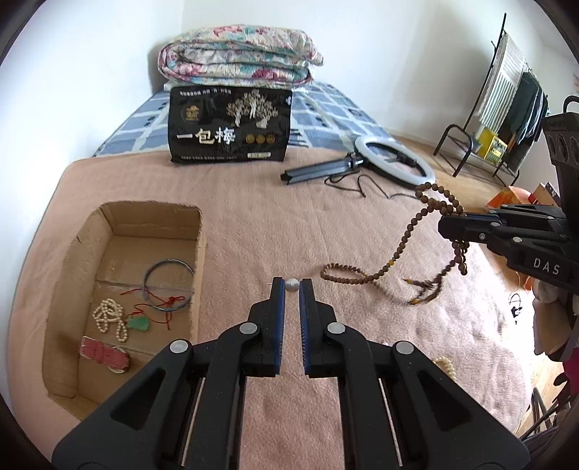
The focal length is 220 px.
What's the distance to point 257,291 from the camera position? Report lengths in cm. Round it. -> 26 centimetres
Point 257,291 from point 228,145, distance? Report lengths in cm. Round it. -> 28 centimetres
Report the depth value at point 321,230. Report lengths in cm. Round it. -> 34 centimetres
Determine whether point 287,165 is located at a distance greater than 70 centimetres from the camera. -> nope
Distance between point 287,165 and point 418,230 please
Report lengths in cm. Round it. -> 29 centimetres
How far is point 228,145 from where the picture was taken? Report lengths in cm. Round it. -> 39 centimetres
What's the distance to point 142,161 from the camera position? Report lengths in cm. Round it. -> 37 centimetres
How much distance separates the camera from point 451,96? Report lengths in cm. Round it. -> 138 centimetres
